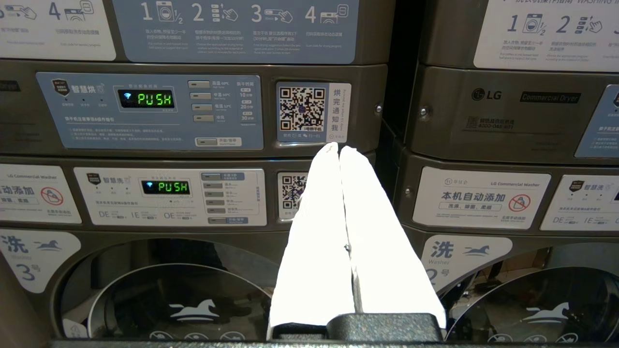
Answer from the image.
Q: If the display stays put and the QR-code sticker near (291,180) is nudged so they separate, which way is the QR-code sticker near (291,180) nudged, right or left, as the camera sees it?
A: right
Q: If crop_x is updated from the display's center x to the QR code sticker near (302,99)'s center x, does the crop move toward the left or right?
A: right
